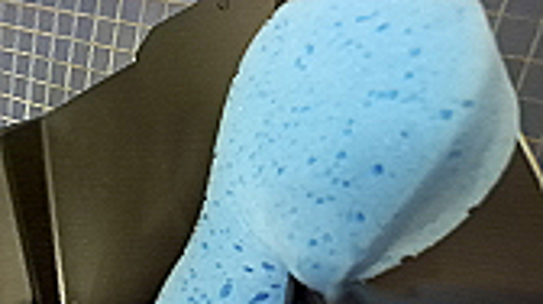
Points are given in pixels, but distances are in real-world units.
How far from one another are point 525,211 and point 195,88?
0.234m

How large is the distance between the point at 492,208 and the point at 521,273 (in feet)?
0.128

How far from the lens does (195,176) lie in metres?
0.226

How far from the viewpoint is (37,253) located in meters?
0.291

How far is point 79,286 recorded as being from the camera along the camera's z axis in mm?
291

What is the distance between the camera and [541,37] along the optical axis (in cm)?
39.4

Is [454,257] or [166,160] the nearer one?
[454,257]

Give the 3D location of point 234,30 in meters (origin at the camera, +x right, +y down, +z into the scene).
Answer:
(-0.023, -0.097, 0.220)

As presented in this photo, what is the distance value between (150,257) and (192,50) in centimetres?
19.3

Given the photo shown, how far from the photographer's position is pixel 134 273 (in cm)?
27.3

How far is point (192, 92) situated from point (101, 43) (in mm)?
477

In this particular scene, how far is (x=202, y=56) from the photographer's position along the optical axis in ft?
0.748

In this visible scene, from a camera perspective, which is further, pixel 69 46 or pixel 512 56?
pixel 69 46

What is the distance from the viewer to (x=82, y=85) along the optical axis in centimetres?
59.8

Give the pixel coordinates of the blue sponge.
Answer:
(357, 137)

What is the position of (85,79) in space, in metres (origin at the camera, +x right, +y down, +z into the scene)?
(-0.378, -0.160, 0.595)

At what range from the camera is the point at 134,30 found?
556 millimetres
